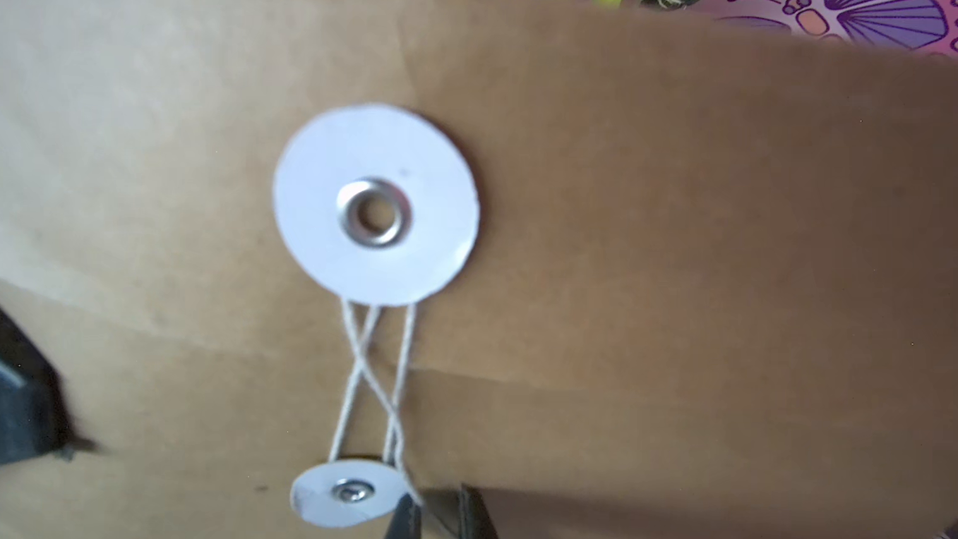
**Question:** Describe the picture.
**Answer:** A close-up of a brown envelope or folder with two white discs joined by white string, with dark objects at the edges and a bit of colorful pink and purple pattern at the top right.

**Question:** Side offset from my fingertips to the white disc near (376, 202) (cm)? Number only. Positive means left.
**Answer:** +0.9

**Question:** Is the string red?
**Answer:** No, it's white.

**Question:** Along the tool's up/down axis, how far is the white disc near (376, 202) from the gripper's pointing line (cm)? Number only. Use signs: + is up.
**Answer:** +7.1

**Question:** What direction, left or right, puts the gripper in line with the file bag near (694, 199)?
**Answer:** right

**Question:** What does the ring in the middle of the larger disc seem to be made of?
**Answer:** It seems to be made of shiny metal.

